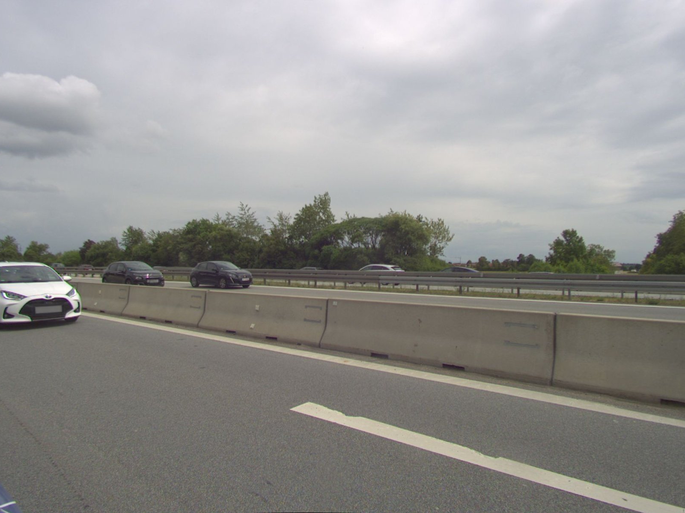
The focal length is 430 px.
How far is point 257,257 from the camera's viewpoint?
217 ft

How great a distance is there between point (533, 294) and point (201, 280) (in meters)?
16.6

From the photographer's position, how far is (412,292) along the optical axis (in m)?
19.8

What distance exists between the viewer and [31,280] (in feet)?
36.1

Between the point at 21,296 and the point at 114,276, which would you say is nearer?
the point at 21,296

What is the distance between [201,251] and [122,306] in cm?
6852

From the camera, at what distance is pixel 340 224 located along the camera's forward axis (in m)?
58.9

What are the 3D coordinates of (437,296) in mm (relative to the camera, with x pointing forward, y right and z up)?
(17764, 3858, -1589)

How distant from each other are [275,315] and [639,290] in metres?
12.9

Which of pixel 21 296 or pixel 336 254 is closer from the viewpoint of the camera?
pixel 21 296

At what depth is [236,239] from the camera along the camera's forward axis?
7602 centimetres

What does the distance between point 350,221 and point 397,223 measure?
23.4 ft

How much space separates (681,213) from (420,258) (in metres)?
35.6

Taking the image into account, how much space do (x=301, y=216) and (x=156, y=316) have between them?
5302cm

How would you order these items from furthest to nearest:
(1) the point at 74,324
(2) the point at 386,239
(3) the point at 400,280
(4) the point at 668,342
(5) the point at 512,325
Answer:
(2) the point at 386,239 → (3) the point at 400,280 → (1) the point at 74,324 → (5) the point at 512,325 → (4) the point at 668,342

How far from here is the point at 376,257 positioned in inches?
2078

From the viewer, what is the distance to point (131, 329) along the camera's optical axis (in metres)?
9.10

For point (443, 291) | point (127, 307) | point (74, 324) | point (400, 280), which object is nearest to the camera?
point (74, 324)

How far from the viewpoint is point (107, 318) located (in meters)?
10.8

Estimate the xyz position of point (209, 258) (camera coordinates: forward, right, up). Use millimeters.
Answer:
(74416, -23650, -333)

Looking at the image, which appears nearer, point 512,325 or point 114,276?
point 512,325

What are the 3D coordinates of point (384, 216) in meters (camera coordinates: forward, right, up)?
(55.48, 5.34, 4.98)

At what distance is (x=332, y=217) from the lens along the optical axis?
2411 inches
